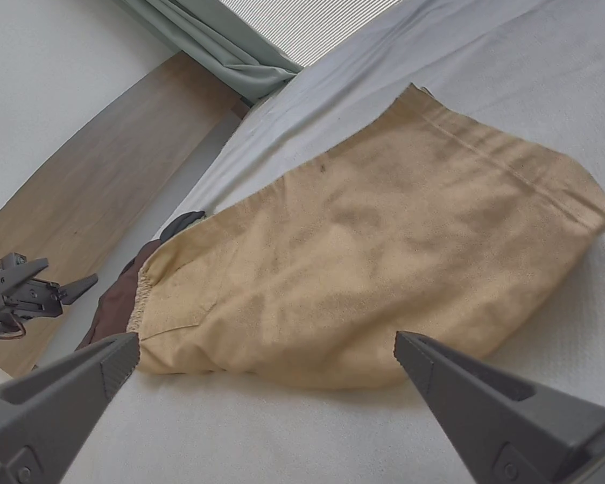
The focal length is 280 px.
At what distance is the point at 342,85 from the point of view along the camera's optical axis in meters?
0.512

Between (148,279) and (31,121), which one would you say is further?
(31,121)

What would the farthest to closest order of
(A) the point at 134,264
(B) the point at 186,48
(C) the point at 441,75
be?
(B) the point at 186,48, (A) the point at 134,264, (C) the point at 441,75

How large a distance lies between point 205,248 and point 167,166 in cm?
79.3

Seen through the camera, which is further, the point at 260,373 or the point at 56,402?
the point at 260,373

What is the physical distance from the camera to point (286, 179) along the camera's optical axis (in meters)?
0.326

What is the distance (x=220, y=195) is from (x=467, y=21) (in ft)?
1.819

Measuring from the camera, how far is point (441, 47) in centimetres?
31.1

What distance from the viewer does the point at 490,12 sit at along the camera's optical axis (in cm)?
26.6

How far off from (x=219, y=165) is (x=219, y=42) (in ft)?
2.007

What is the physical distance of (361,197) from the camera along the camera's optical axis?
240mm

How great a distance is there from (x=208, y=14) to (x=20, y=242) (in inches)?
44.56

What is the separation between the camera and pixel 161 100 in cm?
99.0

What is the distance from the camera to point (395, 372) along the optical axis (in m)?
0.132

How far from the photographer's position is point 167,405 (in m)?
0.263

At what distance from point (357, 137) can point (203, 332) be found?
251 mm

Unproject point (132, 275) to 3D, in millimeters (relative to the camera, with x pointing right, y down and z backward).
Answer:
(-331, 76, -492)

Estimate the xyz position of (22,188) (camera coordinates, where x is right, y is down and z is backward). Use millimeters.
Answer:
(-917, -140, -634)

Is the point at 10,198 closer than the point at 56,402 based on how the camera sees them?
No

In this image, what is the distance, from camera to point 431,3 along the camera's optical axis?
456mm

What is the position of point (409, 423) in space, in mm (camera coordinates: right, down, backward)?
(52, 87, -121)

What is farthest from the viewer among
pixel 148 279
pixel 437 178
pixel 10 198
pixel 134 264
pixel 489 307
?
pixel 10 198

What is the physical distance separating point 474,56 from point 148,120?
1118 mm
